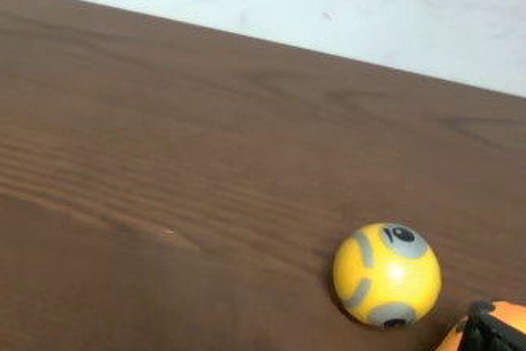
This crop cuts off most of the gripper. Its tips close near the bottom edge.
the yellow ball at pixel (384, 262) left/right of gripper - Right
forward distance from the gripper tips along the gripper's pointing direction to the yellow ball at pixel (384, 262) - 15.1 cm
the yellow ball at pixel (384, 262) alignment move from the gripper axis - 9.7 cm right / 9.7 cm down
